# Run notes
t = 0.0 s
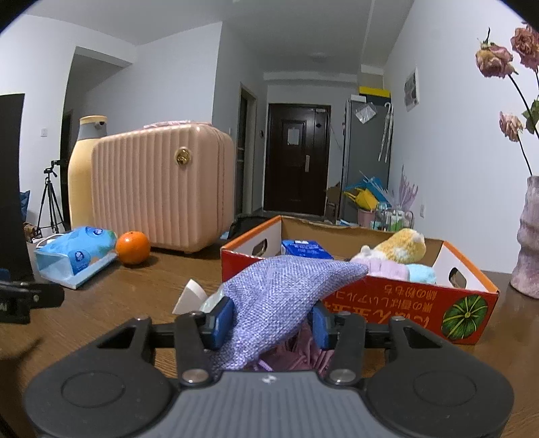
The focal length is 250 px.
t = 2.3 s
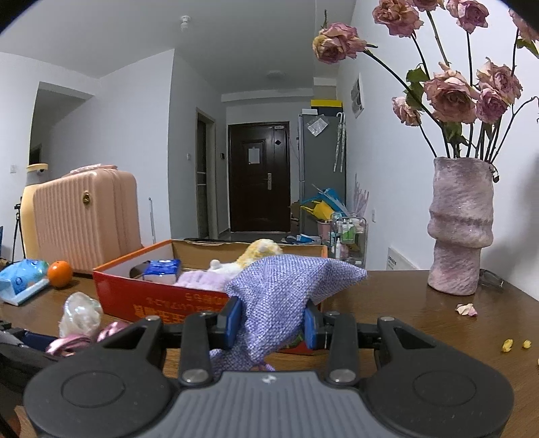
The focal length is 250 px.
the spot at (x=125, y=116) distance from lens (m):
2.48
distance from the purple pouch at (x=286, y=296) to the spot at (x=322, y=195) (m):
2.49
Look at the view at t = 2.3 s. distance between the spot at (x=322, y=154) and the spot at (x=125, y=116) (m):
2.52
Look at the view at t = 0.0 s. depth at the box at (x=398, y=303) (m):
0.23
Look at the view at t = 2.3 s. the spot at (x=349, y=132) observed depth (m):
2.45
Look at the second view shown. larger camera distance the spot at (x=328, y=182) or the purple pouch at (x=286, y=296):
spot at (x=328, y=182)
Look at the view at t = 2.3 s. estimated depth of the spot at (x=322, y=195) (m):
2.51
